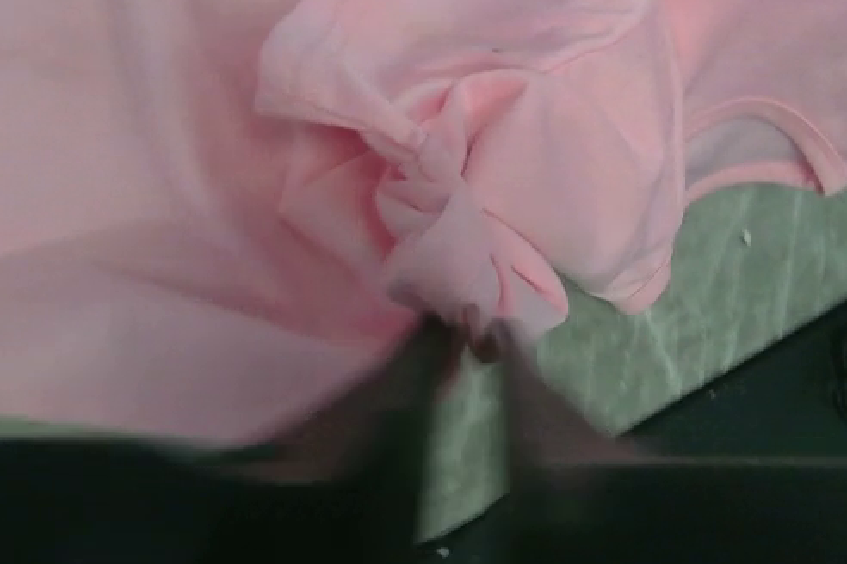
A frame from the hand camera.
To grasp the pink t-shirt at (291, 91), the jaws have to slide left.
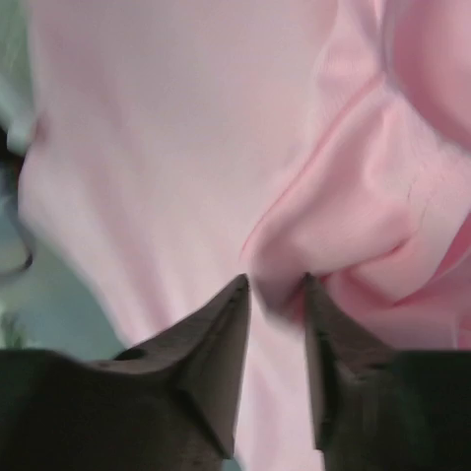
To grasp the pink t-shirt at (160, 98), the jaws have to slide left.
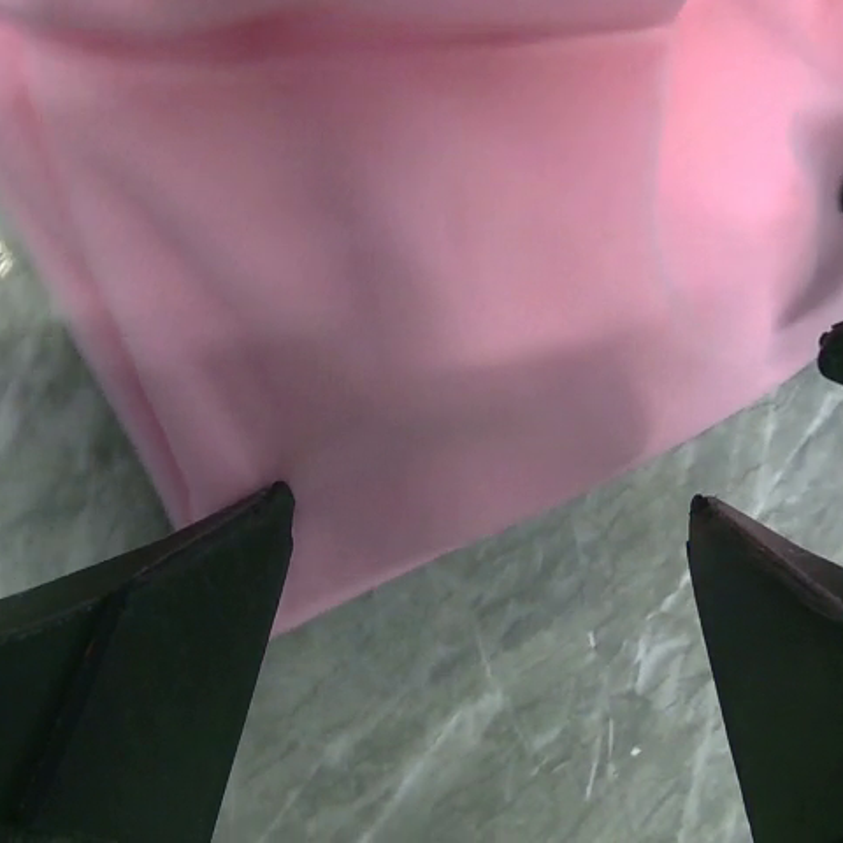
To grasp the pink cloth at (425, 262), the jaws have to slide left.
